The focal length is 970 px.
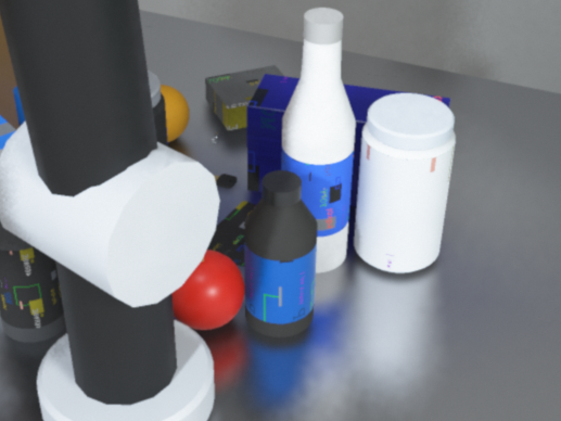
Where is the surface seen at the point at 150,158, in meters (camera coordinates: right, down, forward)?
(-0.078, -0.031, 0.581)

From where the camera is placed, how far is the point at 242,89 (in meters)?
1.066

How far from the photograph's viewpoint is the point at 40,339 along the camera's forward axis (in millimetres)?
785

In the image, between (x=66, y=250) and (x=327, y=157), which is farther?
(x=327, y=157)

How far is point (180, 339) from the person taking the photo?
0.740 meters

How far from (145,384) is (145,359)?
2.4cm

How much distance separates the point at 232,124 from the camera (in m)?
1.048

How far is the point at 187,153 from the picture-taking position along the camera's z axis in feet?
3.326

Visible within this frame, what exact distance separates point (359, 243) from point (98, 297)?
12.01 inches

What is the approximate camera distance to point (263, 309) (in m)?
0.780

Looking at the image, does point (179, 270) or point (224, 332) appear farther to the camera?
point (224, 332)

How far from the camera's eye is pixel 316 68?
75.9 cm

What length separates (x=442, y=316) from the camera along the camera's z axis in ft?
2.681

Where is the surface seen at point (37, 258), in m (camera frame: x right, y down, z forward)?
(-0.185, 0.037, 0.741)

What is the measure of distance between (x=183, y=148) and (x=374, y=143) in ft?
0.940

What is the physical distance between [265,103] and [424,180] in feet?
0.615

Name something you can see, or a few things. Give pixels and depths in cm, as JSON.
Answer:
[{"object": "bottle", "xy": [280, 258], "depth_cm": 74.5}, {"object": "jar", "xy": [404, 181], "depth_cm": 79.8}]

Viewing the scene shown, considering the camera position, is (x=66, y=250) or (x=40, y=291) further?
(x=40, y=291)
